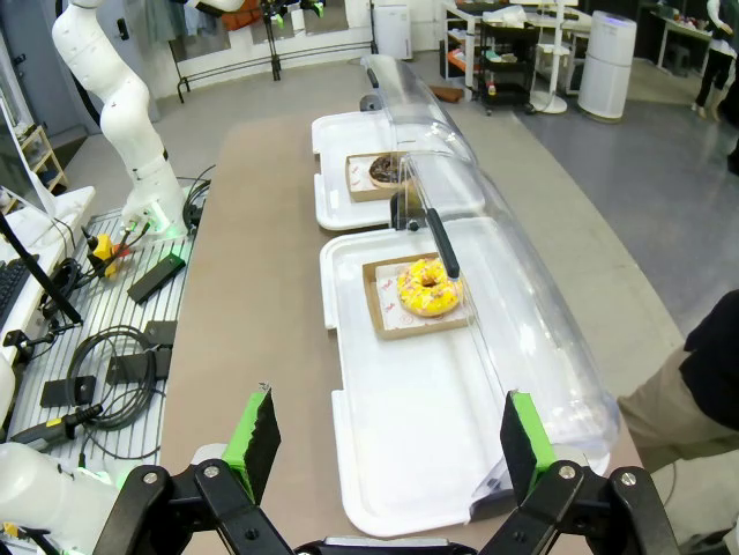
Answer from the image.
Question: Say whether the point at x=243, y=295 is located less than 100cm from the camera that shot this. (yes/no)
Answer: yes

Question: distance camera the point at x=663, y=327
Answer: I'd estimate 150.7cm.

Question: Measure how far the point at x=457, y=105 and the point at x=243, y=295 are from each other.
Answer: 287.3cm

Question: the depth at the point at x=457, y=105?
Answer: Estimated at 298.8cm.

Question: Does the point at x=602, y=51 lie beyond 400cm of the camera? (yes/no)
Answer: no

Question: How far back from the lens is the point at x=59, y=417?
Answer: About 62.0cm from the camera.

